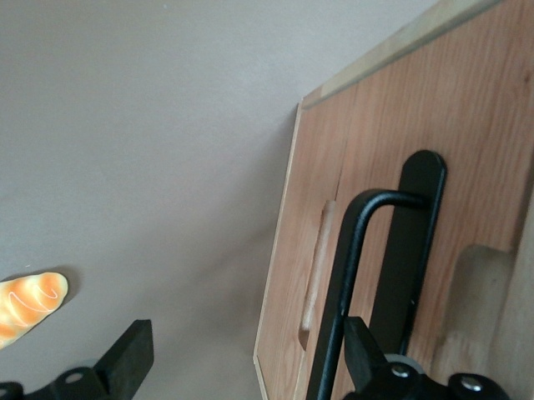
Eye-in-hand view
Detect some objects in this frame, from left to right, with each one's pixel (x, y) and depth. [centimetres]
- toy bread: [25, 302]; 32.4 cm
- black metal handle: [417, 198]; 14.0 cm

